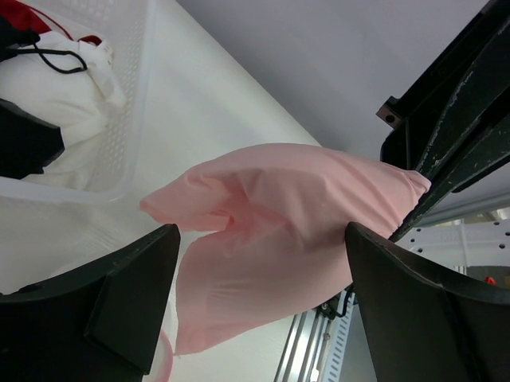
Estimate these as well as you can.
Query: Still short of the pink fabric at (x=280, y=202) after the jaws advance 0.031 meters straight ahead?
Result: no
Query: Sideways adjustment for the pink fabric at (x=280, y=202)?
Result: Should be 0.010 meters right.
